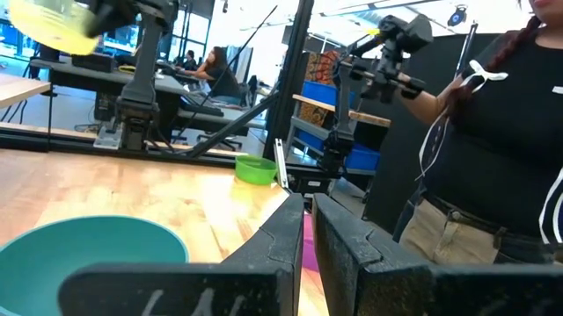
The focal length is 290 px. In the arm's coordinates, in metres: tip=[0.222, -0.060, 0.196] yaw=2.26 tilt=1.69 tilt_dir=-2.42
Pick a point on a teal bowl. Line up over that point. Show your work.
Teal bowl: pixel (76, 242)
Going straight down, the gripper lands: below the picture
Error right in the picture ~ -0.199 m
Error up in the picture ~ 0.164 m
Picture right, in the arm's axes = (cos(yaw), sin(yaw)) = (cos(2.26), sin(2.26)) = (-0.636, 0.772)
Picture up, in the arm's axes = (-sin(yaw), cos(yaw)) = (-0.772, -0.636)
Move = error right * picture right + error up * picture up = -0.199 * (-0.636, 0.772) + 0.164 * (-0.772, -0.636) = (0.000, -0.258) m
Target = tip + move = (0.222, -0.060) + (0.000, -0.258) = (0.222, -0.318) m
Length of the move = sqrt(0.000**2 + (-0.258)**2) = 0.258 m
Lined up before the move (within 0.02 m)? 0.258 >= 0.02, so no
